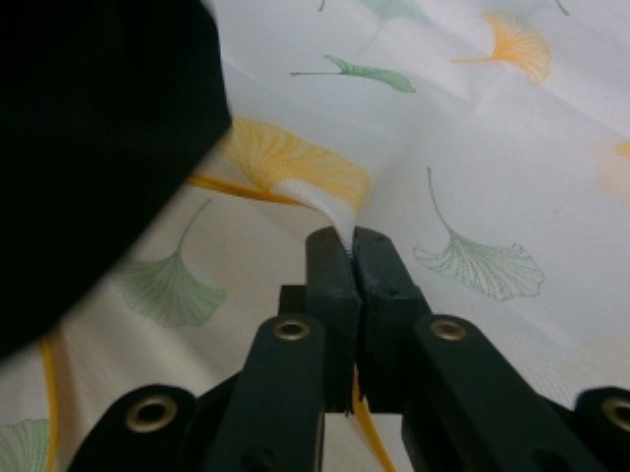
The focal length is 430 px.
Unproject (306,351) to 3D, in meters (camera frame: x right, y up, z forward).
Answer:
(-0.001, -0.018, 0.068)

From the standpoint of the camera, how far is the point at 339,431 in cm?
16.4

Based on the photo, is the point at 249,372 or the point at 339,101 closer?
the point at 249,372

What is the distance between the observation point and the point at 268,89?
0.763 ft

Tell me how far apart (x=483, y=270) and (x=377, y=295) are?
0.135 metres

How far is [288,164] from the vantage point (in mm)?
213

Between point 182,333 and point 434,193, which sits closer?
point 182,333

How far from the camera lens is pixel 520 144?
8.98 inches

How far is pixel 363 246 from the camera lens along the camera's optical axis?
0.101 m

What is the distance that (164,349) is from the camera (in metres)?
0.174

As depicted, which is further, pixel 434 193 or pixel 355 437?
pixel 434 193

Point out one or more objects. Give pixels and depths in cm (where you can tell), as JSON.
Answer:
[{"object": "mesh bag", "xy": [520, 148]}, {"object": "garment", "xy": [28, 168], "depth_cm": 17.1}]

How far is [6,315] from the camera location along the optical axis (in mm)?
170

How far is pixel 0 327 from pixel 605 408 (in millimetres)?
201

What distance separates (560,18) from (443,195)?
6.21 inches

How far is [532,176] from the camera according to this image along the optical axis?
0.721ft

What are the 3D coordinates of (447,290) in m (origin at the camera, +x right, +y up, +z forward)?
(0.059, -0.024, 0.192)

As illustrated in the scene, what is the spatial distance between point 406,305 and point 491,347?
0.053ft
